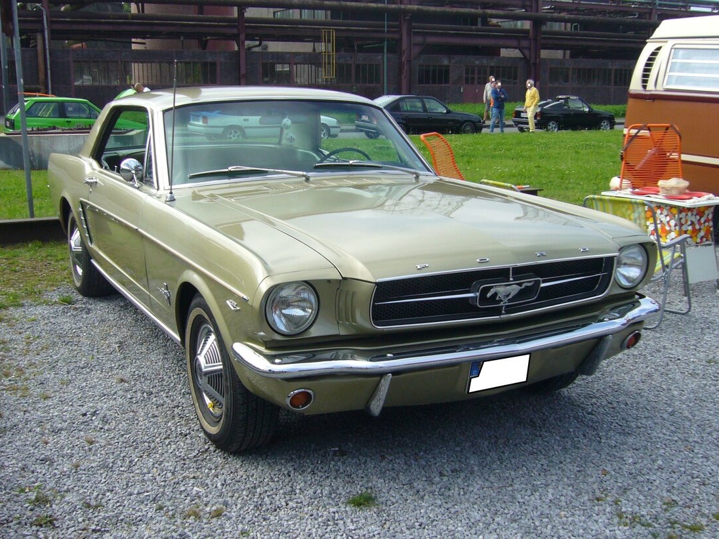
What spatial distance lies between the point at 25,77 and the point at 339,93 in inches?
1292

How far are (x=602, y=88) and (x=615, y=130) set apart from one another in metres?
23.0

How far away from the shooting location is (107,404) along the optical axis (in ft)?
13.2

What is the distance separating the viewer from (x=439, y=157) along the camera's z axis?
869 centimetres

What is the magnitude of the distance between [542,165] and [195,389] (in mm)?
11380

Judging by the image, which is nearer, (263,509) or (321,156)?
(263,509)

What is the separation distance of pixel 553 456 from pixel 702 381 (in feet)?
4.71

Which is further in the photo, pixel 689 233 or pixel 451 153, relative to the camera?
pixel 451 153

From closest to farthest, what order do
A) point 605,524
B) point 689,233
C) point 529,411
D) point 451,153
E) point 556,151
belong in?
point 605,524 < point 529,411 < point 689,233 < point 451,153 < point 556,151

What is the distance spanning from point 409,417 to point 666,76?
6478 millimetres

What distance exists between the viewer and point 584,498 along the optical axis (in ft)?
10.3

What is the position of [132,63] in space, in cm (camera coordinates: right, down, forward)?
(-1005, -915, 3426)

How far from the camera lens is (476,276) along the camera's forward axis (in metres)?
3.15

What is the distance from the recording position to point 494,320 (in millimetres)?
3226

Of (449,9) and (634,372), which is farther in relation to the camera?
(449,9)

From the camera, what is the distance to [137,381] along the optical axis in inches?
172

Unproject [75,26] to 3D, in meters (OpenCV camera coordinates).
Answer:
(-11.55, -9.87, 31.36)

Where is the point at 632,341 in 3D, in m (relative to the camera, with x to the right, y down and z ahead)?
(1.30, 0.34, 3.68)

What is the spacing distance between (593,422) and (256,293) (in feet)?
6.46

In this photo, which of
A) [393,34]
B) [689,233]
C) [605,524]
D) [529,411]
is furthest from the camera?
[393,34]

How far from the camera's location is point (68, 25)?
3139 centimetres

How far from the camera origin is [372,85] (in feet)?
125

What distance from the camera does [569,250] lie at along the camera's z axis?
3384 mm
